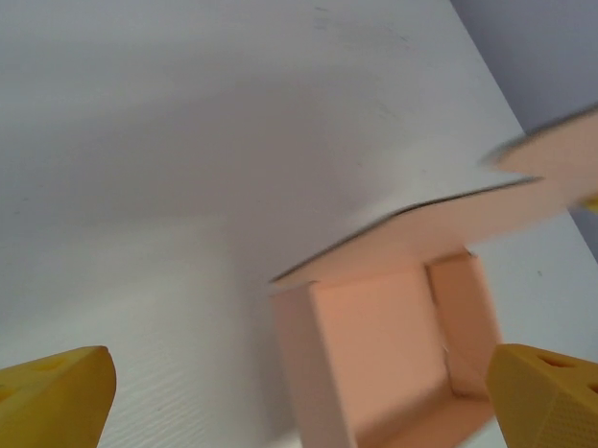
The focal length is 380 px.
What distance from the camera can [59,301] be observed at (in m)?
0.18

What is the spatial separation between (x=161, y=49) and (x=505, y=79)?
0.64 meters

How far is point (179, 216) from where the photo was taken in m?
0.24

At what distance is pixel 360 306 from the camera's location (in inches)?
9.15

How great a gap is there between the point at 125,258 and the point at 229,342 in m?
0.08

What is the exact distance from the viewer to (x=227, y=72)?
1.000 ft

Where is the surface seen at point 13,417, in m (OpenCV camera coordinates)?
(-0.047, 0.032, 0.061)

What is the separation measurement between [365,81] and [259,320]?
29.9 cm

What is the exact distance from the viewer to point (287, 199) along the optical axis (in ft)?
0.96

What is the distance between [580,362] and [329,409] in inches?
4.42

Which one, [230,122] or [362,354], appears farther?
[230,122]

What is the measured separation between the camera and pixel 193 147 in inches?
10.28

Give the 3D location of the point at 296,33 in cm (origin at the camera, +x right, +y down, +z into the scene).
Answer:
(-0.3, -19.2, 37.7)

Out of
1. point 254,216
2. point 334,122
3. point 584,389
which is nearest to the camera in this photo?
point 584,389

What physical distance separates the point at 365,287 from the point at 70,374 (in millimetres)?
186

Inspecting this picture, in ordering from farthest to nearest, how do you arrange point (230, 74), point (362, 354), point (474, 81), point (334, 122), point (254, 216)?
point (474, 81) → point (334, 122) → point (230, 74) → point (254, 216) → point (362, 354)

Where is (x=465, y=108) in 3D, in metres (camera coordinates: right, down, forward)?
(0.238, -0.165, 0.540)

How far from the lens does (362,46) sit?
1.449 ft

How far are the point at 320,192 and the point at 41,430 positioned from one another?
10.40 inches

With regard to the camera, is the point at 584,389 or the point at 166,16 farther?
the point at 166,16

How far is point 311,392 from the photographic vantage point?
0.17 metres

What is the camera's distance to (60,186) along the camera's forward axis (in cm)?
20.4

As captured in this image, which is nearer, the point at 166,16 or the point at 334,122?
the point at 166,16
